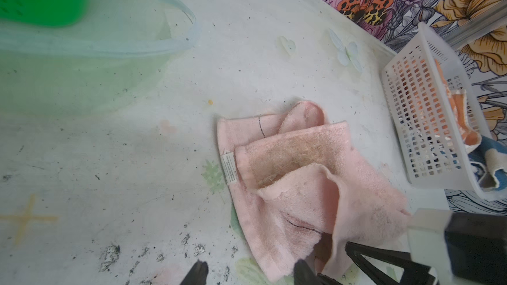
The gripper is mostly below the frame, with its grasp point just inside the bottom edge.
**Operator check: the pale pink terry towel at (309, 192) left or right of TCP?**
Compared with the jaws, the pale pink terry towel at (309, 192) is off to the right.

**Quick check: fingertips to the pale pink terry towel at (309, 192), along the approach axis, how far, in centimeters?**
In the pointing direction, the distance still to close between the jaws and the pale pink terry towel at (309, 192) is 11.2 centimeters.

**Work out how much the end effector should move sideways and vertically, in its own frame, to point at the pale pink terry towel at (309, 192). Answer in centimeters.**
To center the pale pink terry towel at (309, 192) on the tool axis, the gripper moves 6.5 centimeters to the right and 3.5 centimeters down.

